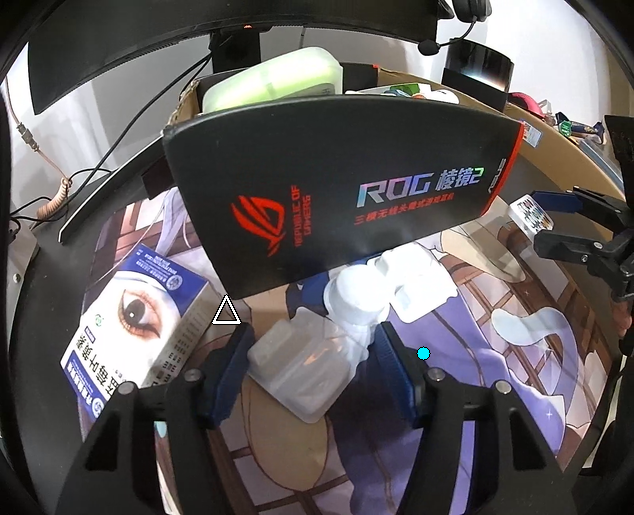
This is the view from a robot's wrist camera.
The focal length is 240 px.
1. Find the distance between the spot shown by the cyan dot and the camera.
4.7in
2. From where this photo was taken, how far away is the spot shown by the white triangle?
5.4in
